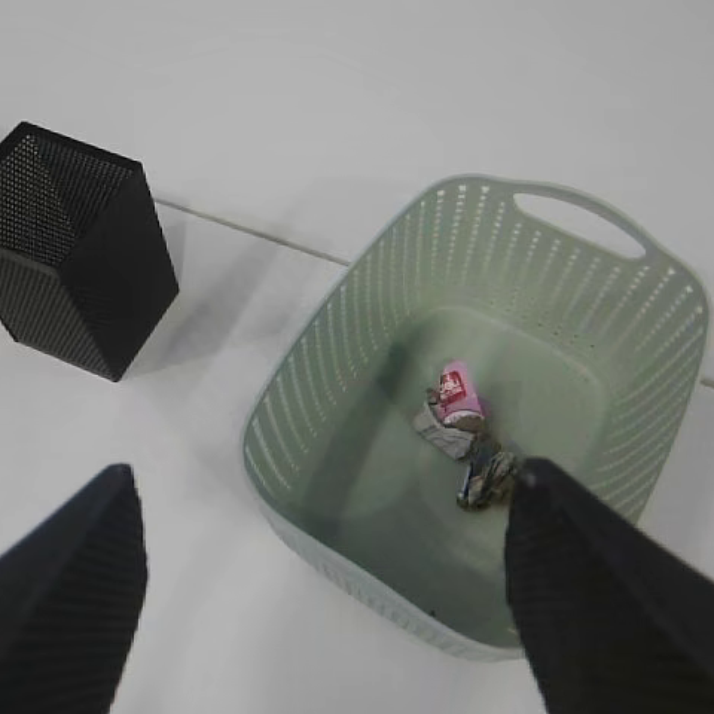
Q1. Right or left: which way to slide the gripper toward the basket at pixel (580, 338)?
A1. Right

Q2. How far forward of the tool tip is the basket at pixel (580, 338), along the tool axis, in centimeters?
A2. 26.6 cm

